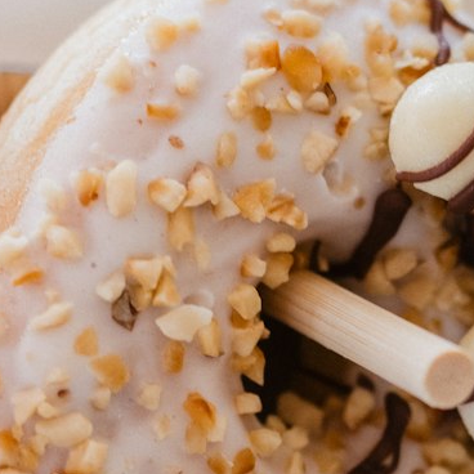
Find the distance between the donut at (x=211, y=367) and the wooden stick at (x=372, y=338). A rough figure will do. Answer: 19 mm
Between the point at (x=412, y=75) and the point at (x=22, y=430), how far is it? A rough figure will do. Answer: 63 mm
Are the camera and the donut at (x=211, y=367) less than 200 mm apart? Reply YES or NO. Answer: NO
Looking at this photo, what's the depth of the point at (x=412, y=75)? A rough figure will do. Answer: 341 mm
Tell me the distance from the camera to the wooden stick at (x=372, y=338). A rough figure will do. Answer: 332 mm
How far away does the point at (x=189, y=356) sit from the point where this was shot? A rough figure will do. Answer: 333 mm
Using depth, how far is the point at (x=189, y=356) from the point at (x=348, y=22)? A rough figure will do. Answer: 45 mm
